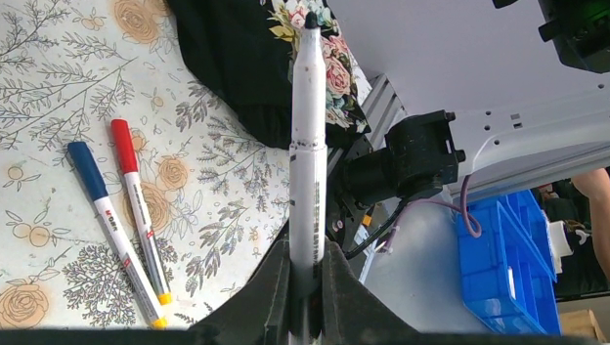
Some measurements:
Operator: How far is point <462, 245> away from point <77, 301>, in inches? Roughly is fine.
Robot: Approximately 27 inches
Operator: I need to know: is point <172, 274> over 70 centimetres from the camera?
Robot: No
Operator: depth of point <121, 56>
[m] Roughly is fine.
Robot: Approximately 0.35 metres
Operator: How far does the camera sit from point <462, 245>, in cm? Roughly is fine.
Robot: Approximately 78 centimetres
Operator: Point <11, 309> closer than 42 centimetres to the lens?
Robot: Yes
